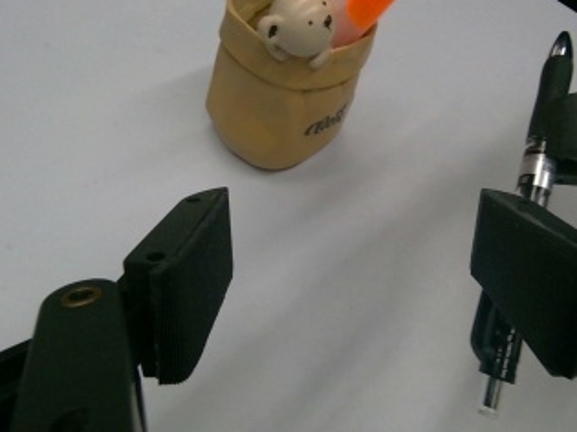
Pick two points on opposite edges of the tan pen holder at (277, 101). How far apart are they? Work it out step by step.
Actual span ~ 7.0 cm
Opposite edges: (217, 61), (346, 109)
Apparent span = sqrt((346 - 217)**2 + (109 - 61)**2) = 138 px
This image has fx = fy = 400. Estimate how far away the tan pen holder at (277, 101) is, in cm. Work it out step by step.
Distance = focal length * actual span / apparent span = 400 * 7.0 / 138 = 20.3 cm
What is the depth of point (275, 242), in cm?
20.6
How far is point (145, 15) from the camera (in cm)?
27.7
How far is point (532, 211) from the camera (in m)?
0.089
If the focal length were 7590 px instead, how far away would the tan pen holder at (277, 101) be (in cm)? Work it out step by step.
Distance = focal length * actual span / apparent span = 7590 * 7.0 / 138 = 385.0 cm
